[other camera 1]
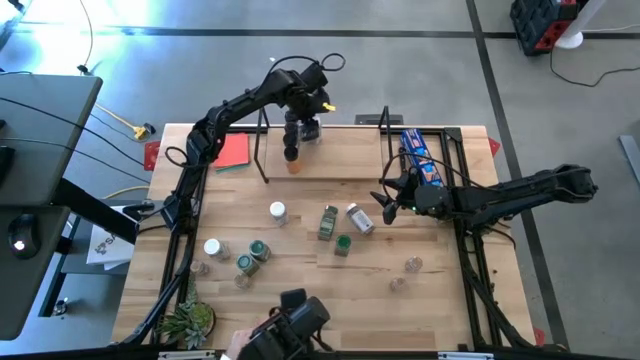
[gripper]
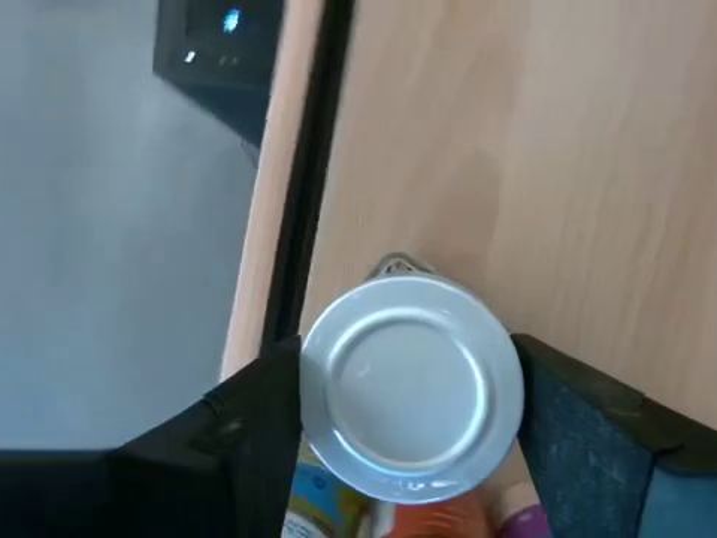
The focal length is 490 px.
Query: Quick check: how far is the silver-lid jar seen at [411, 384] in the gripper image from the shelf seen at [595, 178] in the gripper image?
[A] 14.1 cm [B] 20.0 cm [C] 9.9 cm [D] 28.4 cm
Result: [A]
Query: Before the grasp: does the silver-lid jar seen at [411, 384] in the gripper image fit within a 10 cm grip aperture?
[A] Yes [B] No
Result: [A]
